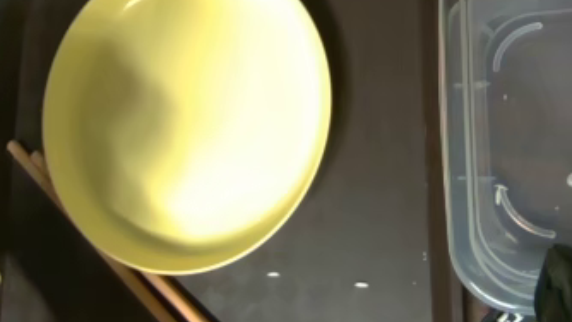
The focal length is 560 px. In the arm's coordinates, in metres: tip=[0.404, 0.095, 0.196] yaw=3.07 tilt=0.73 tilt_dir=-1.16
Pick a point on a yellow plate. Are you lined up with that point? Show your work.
Yellow plate: at (189, 93)
Going straight down, the gripper lands at: (409, 235)
Offset right in the picture ~ -0.125 m
Offset up in the picture ~ 0.079 m
Picture right, in the arm's axes = (cos(yaw), sin(yaw)) = (cos(3.07), sin(3.07)) = (-0.997, 0.072)
Picture up, in the arm's axes = (-sin(yaw), cos(yaw)) = (-0.072, -0.997)
Move = offset right * picture right + offset up * picture up = -0.125 * (-0.997, 0.072) + 0.079 * (-0.072, -0.997) = (0.119, -0.088) m
Goal = tip + move = (0.404, 0.095) + (0.119, -0.088) = (0.523, 0.007) m
Distance to move = sqrt(0.119**2 + (-0.088)**2) = 0.148 m
Lined up (within 0.02 m)? 0.148 >= 0.02, so no
